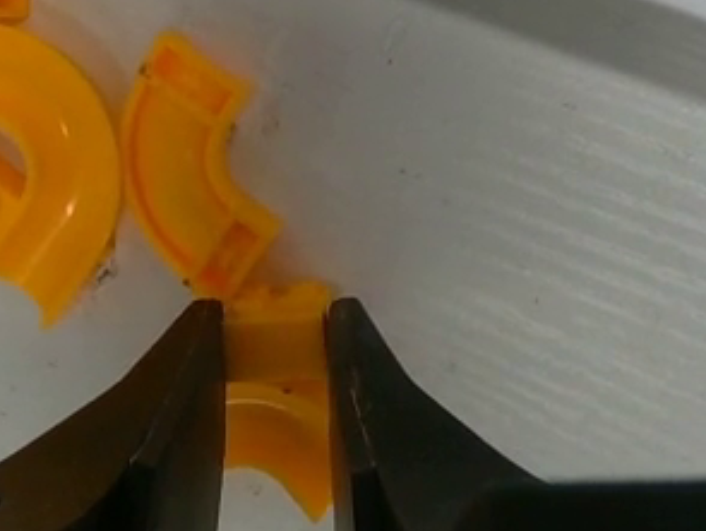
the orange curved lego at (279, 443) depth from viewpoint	15.4 centimetres
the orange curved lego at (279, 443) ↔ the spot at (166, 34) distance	6.7 centimetres
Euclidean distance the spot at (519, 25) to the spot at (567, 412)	6.2 centimetres
